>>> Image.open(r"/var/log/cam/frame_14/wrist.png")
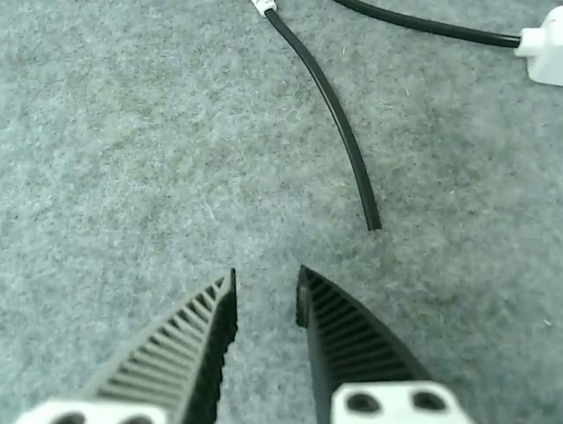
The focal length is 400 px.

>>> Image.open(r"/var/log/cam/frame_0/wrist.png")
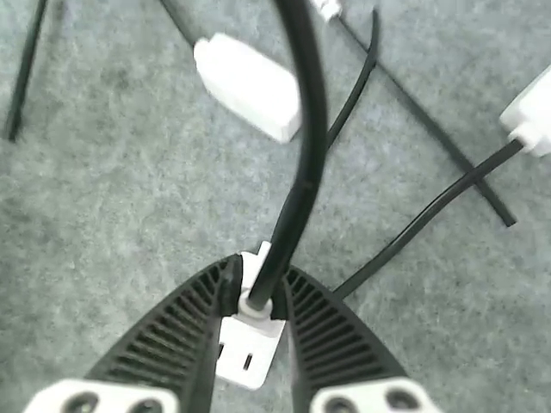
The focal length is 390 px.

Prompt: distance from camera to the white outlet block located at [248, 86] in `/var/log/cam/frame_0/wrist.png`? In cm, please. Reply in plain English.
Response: The white outlet block located at [248, 86] in `/var/log/cam/frame_0/wrist.png` lies at roughly 16.2 cm from the camera.

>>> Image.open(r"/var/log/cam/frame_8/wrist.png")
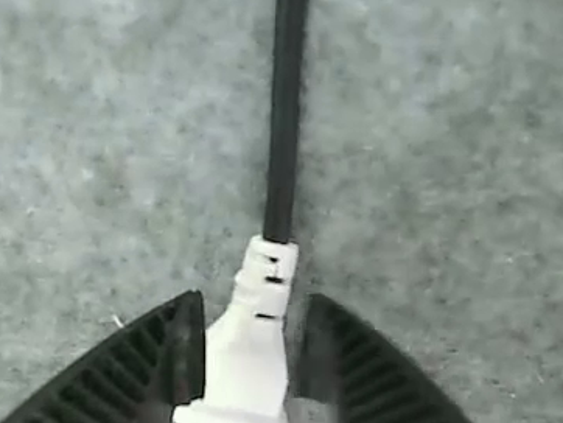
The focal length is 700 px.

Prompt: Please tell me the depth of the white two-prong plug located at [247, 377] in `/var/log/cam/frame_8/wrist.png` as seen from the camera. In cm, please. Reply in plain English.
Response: Seen from the camera, the white two-prong plug located at [247, 377] in `/var/log/cam/frame_8/wrist.png` lies at a depth of 14.0 cm.

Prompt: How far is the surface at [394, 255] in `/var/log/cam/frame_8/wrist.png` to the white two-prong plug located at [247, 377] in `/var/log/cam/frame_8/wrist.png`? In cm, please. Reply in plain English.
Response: Going straight from the surface at [394, 255] in `/var/log/cam/frame_8/wrist.png` to the white two-prong plug located at [247, 377] in `/var/log/cam/frame_8/wrist.png` covers 3.8 cm.

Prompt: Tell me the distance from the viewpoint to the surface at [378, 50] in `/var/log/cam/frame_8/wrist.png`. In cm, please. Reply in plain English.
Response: Relative to the camera, the surface at [378, 50] in `/var/log/cam/frame_8/wrist.png` sits at a depth of 13.1 cm.

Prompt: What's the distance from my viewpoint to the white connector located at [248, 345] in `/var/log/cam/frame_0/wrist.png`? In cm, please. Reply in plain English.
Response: The white connector located at [248, 345] in `/var/log/cam/frame_0/wrist.png` has a depth from the camera of 15.9 cm.

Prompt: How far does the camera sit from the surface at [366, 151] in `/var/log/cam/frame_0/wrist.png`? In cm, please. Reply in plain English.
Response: The depth at the surface at [366, 151] in `/var/log/cam/frame_0/wrist.png` is 18.7 cm.

